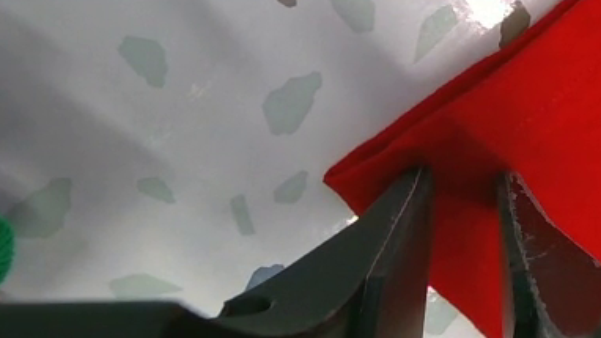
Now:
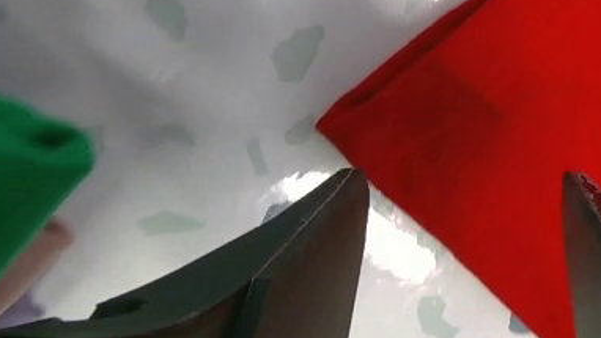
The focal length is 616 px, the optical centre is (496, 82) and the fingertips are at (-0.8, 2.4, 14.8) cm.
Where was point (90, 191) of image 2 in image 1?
[54, 250]
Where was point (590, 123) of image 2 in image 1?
out of view
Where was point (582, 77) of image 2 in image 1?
out of view
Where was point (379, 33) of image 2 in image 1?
[386, 84]
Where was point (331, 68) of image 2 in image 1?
[330, 121]
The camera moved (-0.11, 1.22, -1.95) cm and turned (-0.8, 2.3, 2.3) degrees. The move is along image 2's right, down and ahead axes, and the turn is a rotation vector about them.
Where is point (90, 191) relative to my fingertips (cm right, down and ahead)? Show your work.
Match in image 1: (54, 250)
Lens distortion: small
With the camera's turn undone = (54, 250) rotated by (0.8, -2.3, -2.3) degrees = (25, 264)
Parallax in y = 264 − 191 = 73 px
Pixels from centre = 264 − 82 = 182 px
Depth = (focal length × move down − pixels from centre × move ahead) ÷ parallax = (616 × 1.22 − 182 × (-1.95)) ÷ 73 = (751.52 − (-354.9)) ÷ 73 = 1106.42 ÷ 73 = 15.2 cm
Right of the camera ≈ -10.2 cm
Down from the camera ≈ 2.7 cm
Offset = (right, down, depth) − fingertips = (-10.2, 2.7, 15.2) − (-0.8, 2.4, 14.8) = (-9.4, 0.3, 0.4) cm
Between the fingers? no
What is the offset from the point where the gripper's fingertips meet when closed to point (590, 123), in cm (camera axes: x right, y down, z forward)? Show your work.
Match in image 1: out of view, so can't triangulate
Depth by eye ≈ 18.8 cm
Right of the camera = (x − centre x) × depth ÷ focal length = (590 − 496) × 18.8 ÷ 616 = 2.9 cm
Down from the camera = (y − centre y) × depth ÷ focal length = (123 − 82) × 18.8 ÷ 616 = 1.3 cm
Offset = (right, down, depth) − fingertips = (2.9, 1.3, 18.8) − (-0.8, 2.4, 14.8) = (3.7, -1.1, 4.0) cm
Between the fingers? no
